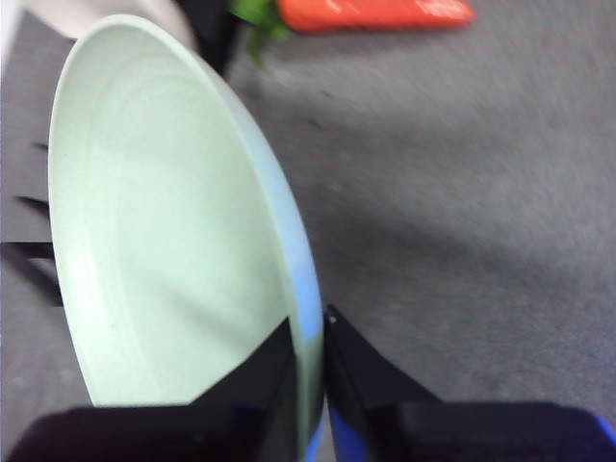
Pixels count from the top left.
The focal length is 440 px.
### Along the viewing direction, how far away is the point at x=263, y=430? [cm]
7 centimeters.

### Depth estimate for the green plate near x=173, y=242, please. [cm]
20 centimeters.

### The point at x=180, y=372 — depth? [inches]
8 inches.

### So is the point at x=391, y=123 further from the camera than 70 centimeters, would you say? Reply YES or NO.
NO.

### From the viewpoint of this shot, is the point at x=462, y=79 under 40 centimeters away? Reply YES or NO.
YES.

